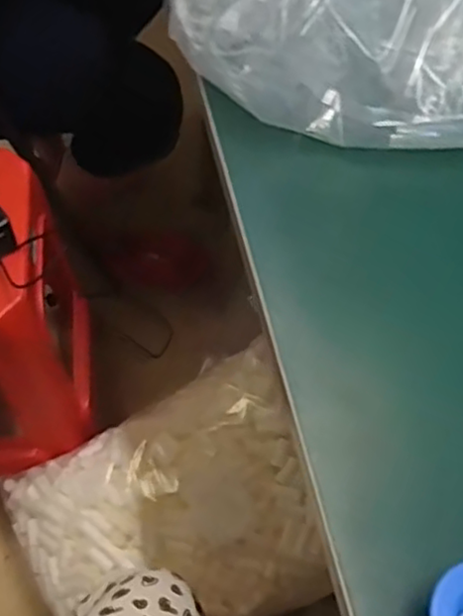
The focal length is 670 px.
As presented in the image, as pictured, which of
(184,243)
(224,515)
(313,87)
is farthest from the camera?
(184,243)

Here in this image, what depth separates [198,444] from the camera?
949 millimetres

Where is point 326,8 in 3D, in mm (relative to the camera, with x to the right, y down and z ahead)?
(74, -237, 599)

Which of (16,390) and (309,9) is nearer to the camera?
(309,9)

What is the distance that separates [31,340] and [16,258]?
4.81 inches

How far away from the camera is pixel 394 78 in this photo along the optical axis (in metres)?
0.60

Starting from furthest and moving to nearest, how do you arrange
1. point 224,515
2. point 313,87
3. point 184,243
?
1. point 184,243
2. point 224,515
3. point 313,87

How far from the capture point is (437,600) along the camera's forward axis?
1.173 feet

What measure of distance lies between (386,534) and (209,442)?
370 mm

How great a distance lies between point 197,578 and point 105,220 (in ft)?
2.47

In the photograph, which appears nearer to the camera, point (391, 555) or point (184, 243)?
point (391, 555)

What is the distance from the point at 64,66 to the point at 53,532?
2.527 feet

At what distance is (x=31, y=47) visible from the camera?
1127 millimetres

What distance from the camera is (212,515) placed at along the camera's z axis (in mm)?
905

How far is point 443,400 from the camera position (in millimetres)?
643

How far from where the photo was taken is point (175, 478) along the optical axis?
921mm

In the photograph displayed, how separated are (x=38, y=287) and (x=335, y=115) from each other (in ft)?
1.44

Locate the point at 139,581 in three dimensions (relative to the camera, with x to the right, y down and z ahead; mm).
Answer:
(-94, 282, 647)

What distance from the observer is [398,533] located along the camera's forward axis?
62.9 cm

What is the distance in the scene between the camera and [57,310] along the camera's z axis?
4.555ft

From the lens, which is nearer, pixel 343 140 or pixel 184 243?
pixel 343 140

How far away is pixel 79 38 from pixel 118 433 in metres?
0.67

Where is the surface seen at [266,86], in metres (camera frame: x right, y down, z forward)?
(0.026, -0.181, 0.604)
